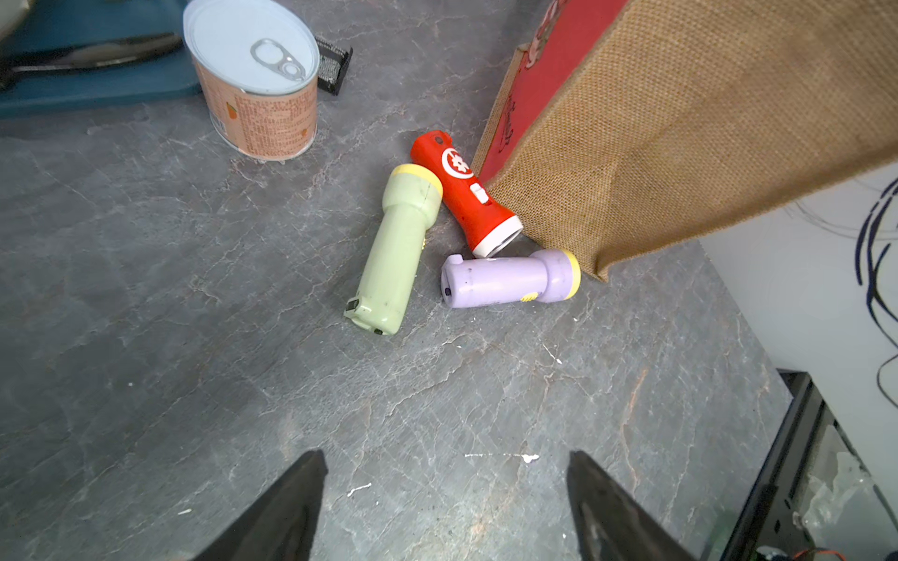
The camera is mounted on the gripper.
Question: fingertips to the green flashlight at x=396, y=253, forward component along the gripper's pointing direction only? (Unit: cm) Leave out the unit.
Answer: 14.7

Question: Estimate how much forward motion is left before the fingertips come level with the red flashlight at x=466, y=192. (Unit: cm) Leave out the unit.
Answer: 20.9

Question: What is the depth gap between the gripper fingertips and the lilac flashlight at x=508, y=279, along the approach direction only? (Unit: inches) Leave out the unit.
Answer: 6.6

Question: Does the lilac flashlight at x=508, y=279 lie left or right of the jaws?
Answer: right

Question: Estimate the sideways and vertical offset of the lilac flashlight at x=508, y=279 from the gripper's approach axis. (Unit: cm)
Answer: 5.1 right; 2.5 down

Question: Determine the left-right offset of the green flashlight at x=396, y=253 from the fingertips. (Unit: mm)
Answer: 35 left

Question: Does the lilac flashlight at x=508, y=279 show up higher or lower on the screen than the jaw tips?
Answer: Higher.

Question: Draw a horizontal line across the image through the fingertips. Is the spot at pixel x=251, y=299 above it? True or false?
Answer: True.

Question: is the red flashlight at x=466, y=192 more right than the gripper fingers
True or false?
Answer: True.

